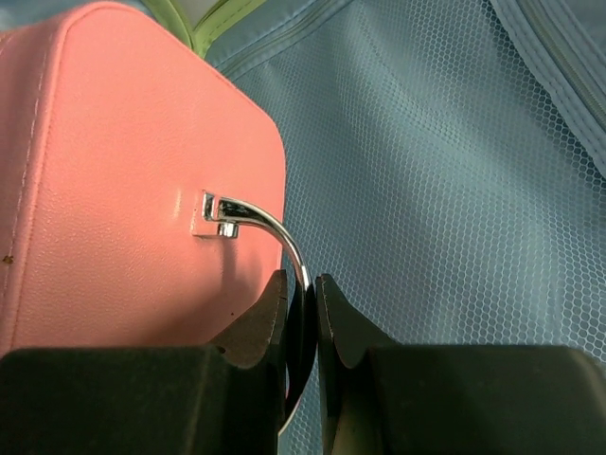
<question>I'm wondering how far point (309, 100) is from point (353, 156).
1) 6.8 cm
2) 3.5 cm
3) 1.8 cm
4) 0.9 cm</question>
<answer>1) 6.8 cm</answer>
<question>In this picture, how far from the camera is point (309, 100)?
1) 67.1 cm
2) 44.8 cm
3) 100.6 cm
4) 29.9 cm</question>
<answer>4) 29.9 cm</answer>
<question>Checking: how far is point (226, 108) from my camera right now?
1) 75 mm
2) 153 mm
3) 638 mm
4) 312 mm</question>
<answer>2) 153 mm</answer>
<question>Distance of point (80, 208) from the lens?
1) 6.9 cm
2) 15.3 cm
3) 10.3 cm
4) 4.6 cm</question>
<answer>3) 10.3 cm</answer>
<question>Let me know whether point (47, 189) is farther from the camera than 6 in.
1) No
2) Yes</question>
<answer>1) No</answer>
